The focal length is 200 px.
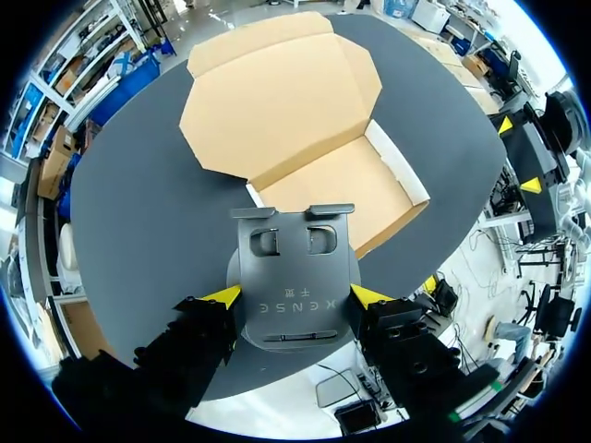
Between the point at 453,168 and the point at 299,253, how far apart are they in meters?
0.360

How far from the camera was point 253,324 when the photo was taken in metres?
0.087

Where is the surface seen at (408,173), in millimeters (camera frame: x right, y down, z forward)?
(149, -58, 226)

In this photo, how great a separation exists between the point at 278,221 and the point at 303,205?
16.3cm

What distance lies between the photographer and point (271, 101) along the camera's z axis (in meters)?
0.189

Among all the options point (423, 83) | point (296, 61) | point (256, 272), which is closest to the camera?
point (256, 272)

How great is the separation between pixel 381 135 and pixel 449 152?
0.180 m

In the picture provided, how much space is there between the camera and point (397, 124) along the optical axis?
0.921ft

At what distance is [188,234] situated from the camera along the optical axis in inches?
9.79

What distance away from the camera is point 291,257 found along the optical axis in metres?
0.088

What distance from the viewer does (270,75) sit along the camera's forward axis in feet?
0.576

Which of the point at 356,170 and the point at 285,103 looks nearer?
the point at 285,103

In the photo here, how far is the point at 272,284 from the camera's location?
0.286 feet

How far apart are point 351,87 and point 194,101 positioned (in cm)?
19.4

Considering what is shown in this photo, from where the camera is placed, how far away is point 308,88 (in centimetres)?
19.6

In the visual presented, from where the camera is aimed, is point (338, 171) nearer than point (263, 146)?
No

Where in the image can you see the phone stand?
(294,268)

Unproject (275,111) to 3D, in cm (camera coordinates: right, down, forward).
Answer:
(-2.4, -11.9, 19.6)
